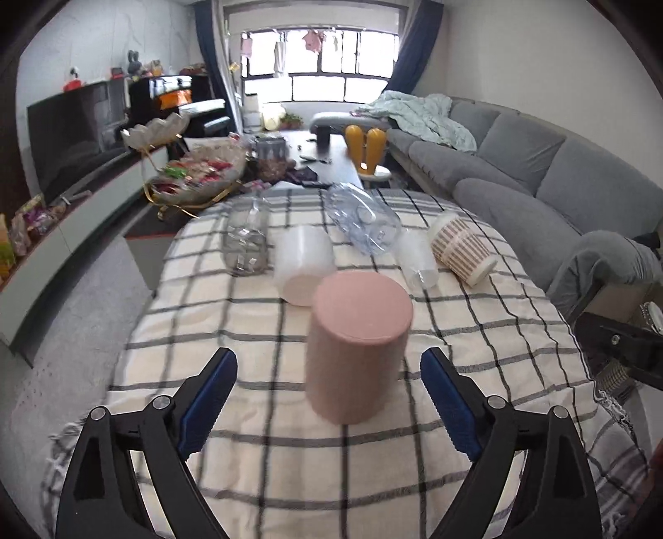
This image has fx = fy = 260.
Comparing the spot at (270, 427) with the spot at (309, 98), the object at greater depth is the spot at (309, 98).
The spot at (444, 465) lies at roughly fifteen centimetres from the camera.
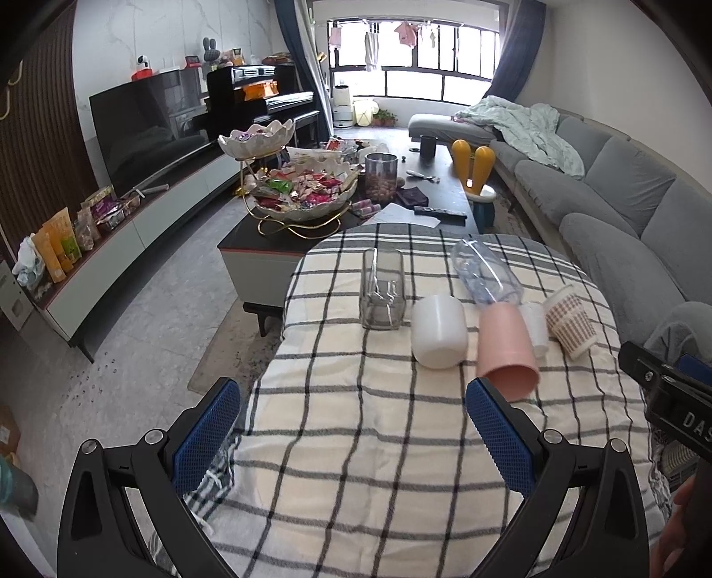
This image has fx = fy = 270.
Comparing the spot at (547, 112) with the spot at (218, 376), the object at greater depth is the spot at (547, 112).
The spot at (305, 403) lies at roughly twenty-eight centimetres from the camera.
